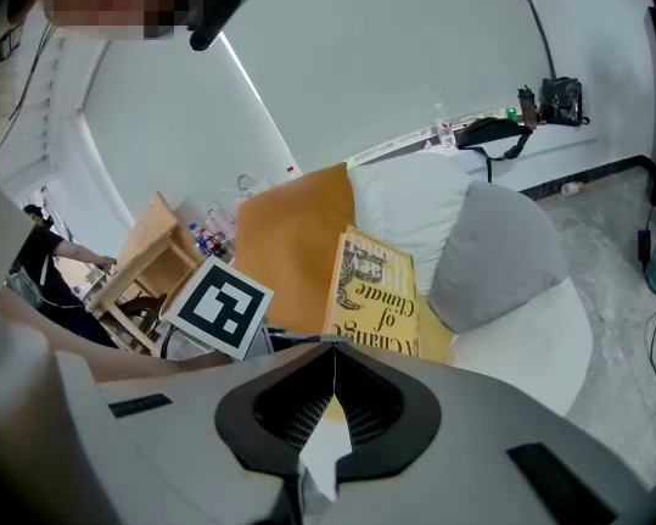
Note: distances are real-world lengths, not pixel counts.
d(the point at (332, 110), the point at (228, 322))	40.7 in.
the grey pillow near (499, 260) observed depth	9.8 in.
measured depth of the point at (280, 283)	15.4 in.
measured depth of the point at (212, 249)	31.1 in.
